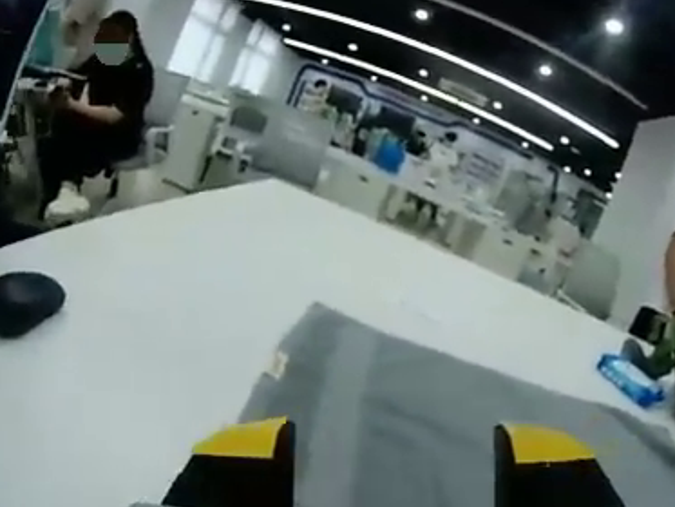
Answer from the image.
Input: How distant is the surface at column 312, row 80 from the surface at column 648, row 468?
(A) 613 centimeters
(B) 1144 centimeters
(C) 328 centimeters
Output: (A)
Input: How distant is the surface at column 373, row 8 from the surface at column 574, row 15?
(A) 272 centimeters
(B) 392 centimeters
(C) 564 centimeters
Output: (A)
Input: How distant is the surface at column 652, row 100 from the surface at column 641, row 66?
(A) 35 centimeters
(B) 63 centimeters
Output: (B)
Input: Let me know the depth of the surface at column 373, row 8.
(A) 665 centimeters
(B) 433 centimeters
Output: (B)
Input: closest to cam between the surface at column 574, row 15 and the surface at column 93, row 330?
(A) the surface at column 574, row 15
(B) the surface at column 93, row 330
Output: (B)
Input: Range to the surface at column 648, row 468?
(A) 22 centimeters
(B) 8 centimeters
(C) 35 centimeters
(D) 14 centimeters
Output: (C)
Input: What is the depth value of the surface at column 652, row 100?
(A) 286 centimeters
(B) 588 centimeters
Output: (A)
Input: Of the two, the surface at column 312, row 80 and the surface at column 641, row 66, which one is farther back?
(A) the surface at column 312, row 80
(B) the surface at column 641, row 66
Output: (A)
